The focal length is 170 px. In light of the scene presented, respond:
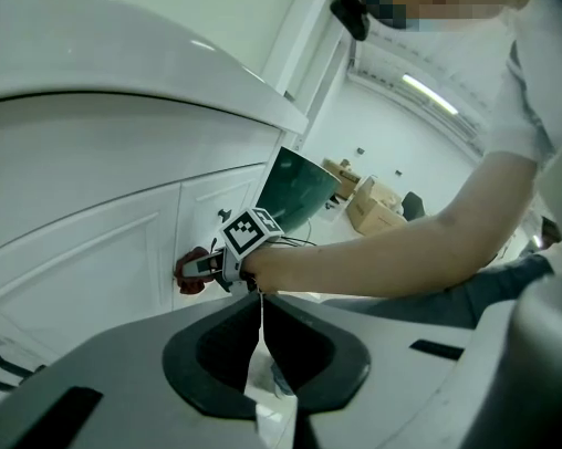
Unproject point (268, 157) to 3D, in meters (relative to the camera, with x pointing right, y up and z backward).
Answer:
(-0.031, 0.178, -0.423)

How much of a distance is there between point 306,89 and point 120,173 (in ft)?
8.053

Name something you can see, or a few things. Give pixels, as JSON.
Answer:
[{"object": "overhanging white basin", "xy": [65, 54]}]

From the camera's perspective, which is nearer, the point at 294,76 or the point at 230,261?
the point at 230,261

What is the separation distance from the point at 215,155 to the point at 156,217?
0.391ft

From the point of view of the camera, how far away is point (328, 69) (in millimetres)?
2216

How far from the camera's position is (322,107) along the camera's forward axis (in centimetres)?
266.0

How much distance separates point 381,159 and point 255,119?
4.631m

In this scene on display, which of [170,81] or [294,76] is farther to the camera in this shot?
[294,76]

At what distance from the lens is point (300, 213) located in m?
0.879

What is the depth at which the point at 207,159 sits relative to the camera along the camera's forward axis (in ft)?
0.680

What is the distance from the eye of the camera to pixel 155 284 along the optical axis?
23.8 cm

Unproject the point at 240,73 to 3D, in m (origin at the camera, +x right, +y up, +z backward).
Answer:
(-0.033, 0.139, -0.117)

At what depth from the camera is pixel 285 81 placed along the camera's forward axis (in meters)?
1.122

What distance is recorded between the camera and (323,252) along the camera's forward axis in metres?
0.243

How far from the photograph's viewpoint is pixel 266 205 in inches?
32.16

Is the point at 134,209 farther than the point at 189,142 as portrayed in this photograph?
No

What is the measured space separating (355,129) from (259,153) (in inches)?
170.41
